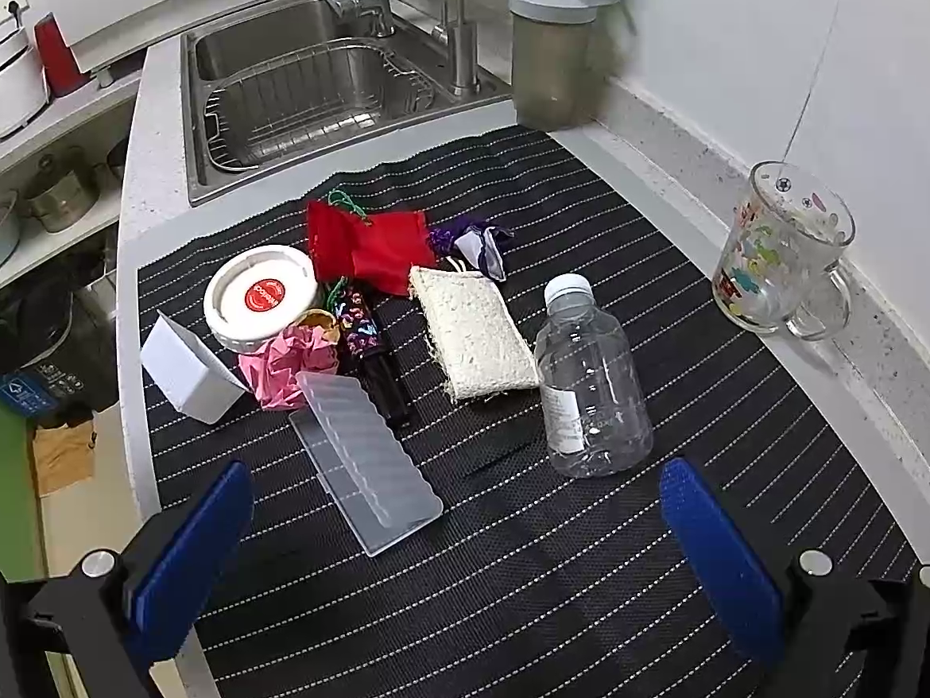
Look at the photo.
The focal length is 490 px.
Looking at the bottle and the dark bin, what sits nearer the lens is the bottle.
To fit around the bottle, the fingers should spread 2.2 inches.
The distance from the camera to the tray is 9.8 inches.
